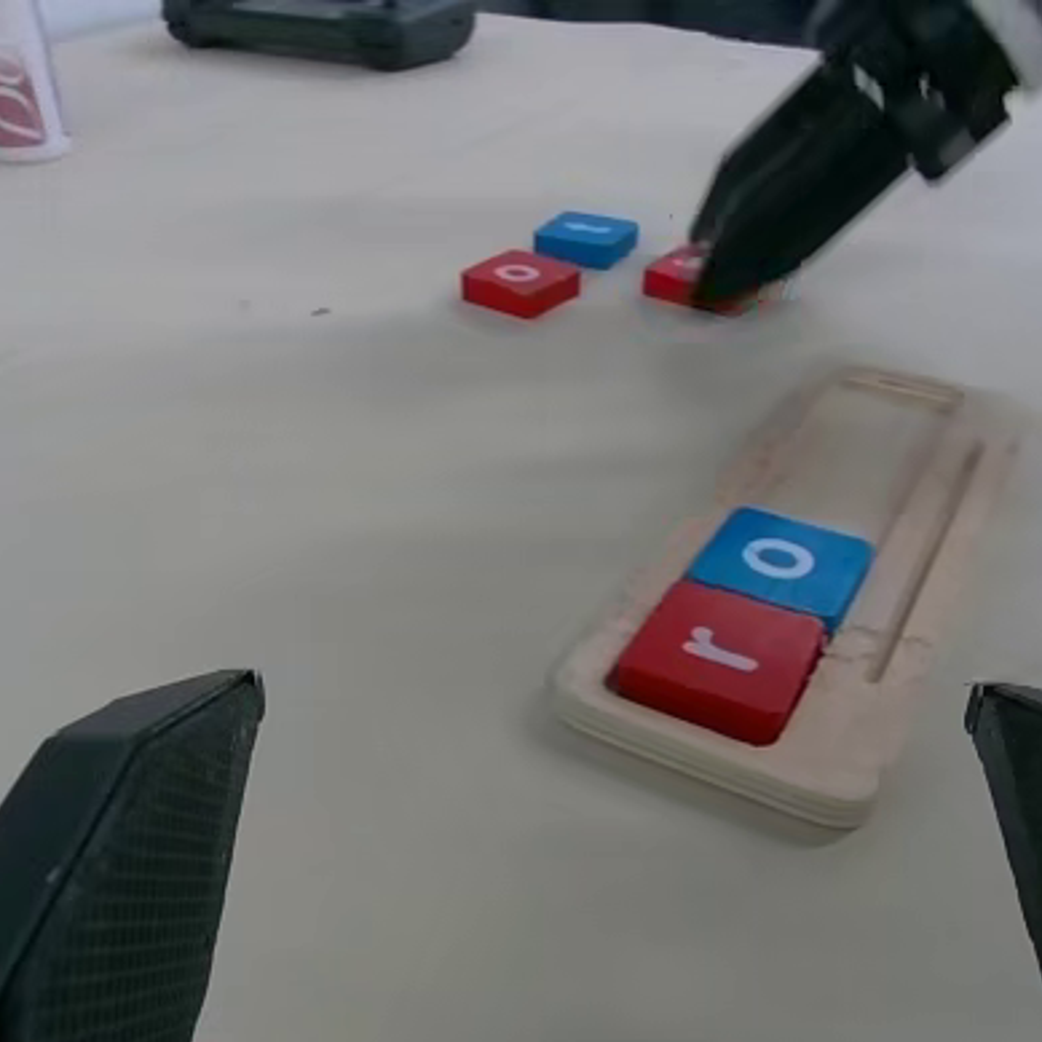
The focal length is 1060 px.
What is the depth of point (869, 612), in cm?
21.5
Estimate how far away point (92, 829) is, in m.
0.067
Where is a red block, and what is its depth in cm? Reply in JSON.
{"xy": [719, 657], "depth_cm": 19.3}
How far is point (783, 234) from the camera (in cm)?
32.2
